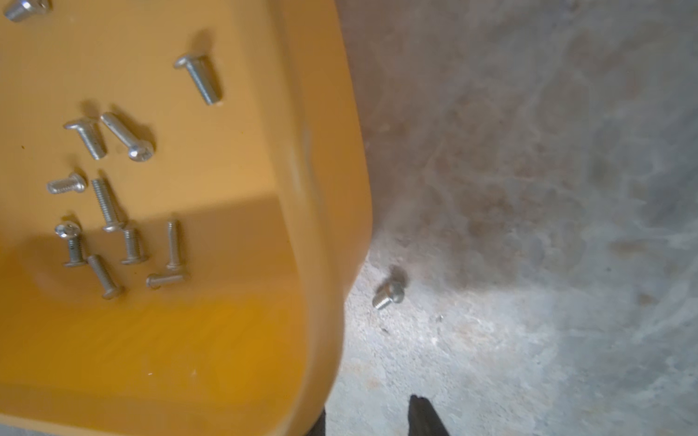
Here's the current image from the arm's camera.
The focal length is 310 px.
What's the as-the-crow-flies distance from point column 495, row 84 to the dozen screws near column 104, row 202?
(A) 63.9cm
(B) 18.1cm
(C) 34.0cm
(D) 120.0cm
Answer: B
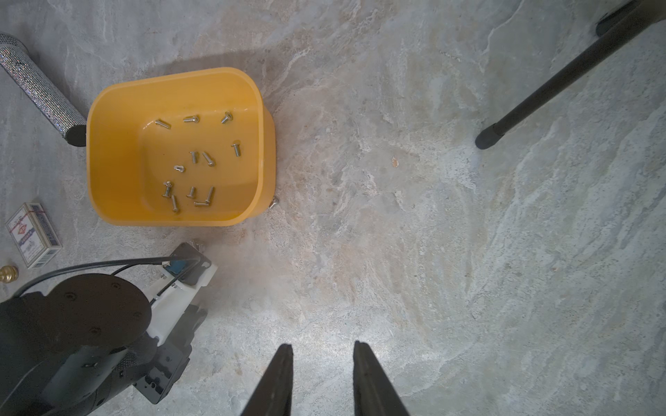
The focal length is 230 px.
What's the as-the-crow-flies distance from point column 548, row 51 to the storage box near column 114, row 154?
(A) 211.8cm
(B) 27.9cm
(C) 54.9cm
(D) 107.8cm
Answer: C
